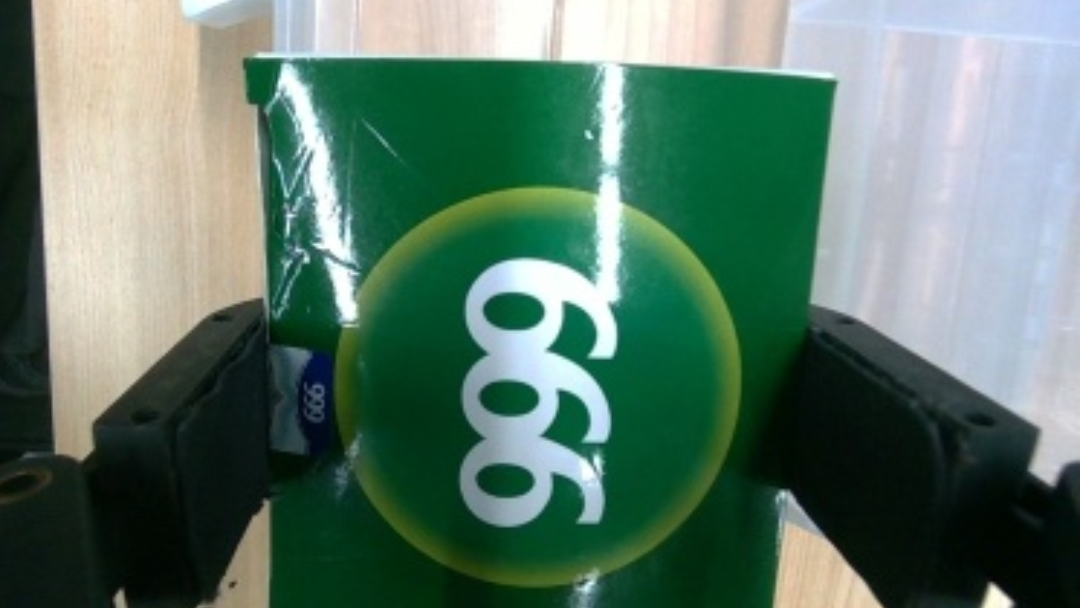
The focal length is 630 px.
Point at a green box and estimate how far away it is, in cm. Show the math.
Position in the image: (534, 235)
Endpoints: (299, 348), (797, 348)
Apparent size = 797 - 299 = 498 px
True size ≈ 6.8 cm
Distance from the camera = focal length · true size / apparent size = 630 · 6.8 / 498 = 8.6 cm
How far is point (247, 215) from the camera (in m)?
0.243
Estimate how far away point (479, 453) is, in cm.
8.6
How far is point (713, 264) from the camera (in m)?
0.083
